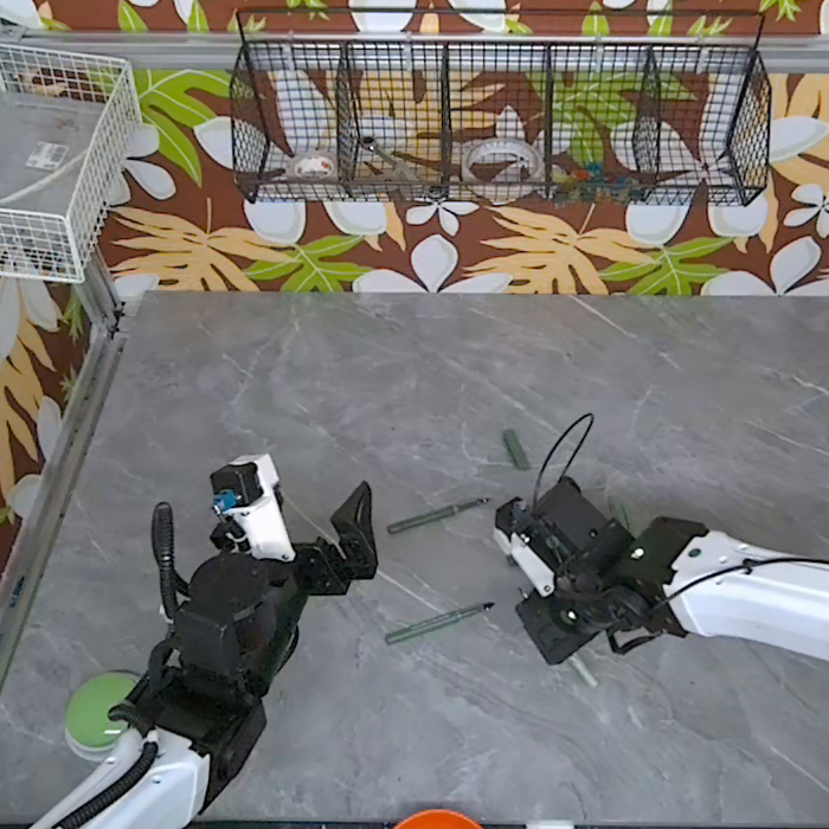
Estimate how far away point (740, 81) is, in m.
0.95
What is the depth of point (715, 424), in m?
1.10
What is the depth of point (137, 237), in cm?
117.0
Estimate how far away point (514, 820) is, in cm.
81.9
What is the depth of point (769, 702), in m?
0.88
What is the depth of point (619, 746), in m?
0.86
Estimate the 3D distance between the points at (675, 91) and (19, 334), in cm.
82.8
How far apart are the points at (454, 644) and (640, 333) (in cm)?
51.3
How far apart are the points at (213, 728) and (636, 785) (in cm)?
42.6
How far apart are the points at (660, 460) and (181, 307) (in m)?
0.70
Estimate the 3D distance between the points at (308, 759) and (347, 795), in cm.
5.3
